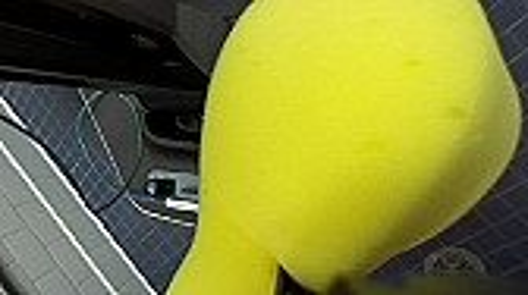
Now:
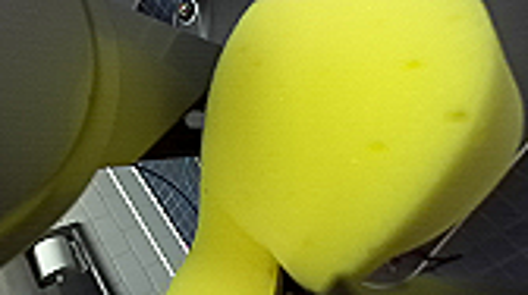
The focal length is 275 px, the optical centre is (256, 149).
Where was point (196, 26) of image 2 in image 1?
out of view
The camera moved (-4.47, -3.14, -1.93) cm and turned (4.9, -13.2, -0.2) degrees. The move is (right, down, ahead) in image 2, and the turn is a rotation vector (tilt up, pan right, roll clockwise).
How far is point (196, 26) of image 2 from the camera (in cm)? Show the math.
Match in image 1: out of view, so can't triangulate
Estimated depth ≈ 57.5 cm
